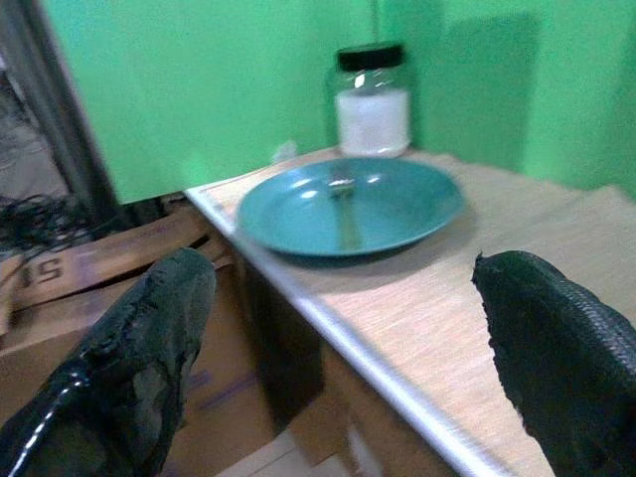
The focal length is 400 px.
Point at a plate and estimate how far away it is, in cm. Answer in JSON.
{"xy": [396, 201], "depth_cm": 40.5}
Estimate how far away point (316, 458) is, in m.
0.83
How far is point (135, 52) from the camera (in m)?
0.48
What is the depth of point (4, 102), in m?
1.09
